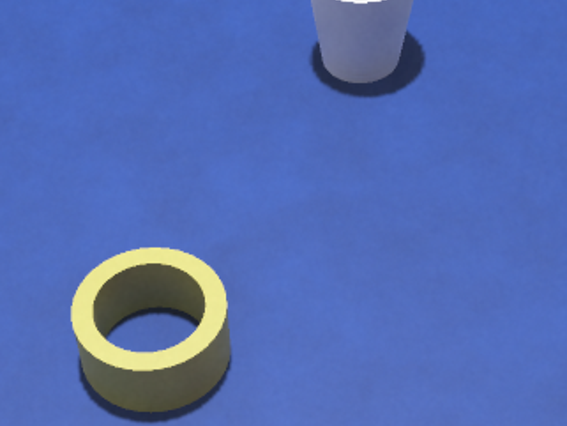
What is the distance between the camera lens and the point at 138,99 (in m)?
1.136

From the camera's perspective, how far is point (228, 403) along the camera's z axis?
0.936 m

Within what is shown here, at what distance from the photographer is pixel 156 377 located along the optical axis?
2.966ft

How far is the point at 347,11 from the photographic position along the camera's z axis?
3.525 feet

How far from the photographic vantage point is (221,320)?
0.923 metres
